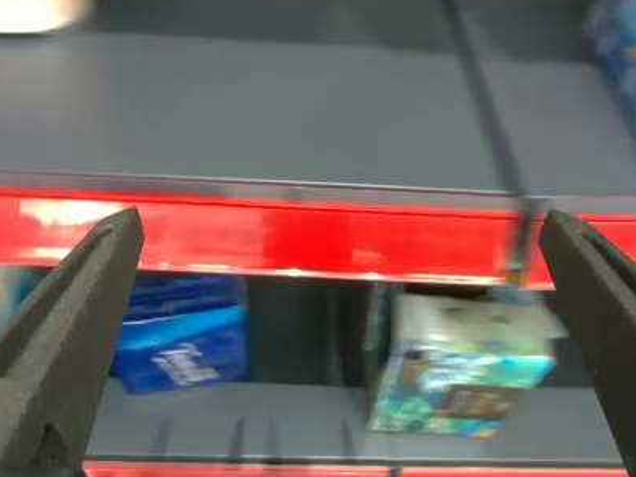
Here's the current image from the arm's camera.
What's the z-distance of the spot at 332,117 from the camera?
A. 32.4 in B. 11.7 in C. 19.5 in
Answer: B
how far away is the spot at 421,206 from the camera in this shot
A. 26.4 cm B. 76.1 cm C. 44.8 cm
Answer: A
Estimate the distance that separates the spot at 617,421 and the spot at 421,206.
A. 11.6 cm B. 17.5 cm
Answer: B
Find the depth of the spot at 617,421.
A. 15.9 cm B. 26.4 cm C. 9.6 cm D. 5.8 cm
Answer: C
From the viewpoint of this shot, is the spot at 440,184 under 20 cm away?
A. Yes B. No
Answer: B
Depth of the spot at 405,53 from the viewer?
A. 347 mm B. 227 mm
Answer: A
